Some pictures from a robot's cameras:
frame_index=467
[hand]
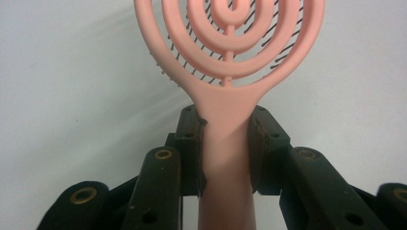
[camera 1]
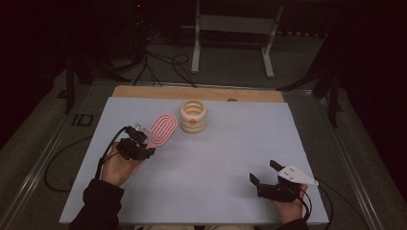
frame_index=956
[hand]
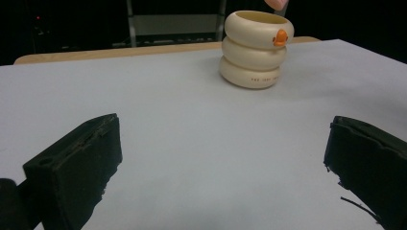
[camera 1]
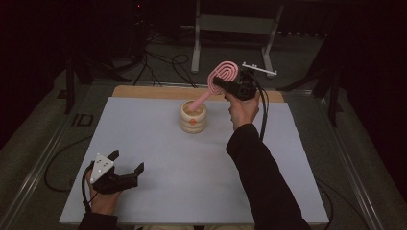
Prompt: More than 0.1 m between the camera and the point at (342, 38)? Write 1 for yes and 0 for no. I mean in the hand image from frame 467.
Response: 1

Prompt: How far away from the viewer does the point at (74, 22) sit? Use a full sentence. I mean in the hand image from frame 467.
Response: The camera's distance to the point at (74, 22) comes out to 0.203 m.

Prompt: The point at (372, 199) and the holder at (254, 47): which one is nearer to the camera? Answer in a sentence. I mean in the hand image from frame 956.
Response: Between the point at (372, 199) and the holder at (254, 47), the lens is nearest to the point at (372, 199).

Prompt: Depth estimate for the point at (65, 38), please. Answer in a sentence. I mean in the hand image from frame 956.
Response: The distance from the camera to the point at (65, 38) is 1.511 m.

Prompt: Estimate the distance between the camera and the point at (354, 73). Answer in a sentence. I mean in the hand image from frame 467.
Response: The picture puts the point at (354, 73) at a depth of 0.192 m.

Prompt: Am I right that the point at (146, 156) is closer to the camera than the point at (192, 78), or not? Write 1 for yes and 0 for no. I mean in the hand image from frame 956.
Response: 1

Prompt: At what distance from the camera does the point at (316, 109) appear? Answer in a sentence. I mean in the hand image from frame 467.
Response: Measured from the camera, the point at (316, 109) is 0.183 m away.

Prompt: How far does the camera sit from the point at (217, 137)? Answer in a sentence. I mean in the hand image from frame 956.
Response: The picture puts the point at (217, 137) at a depth of 0.238 m.

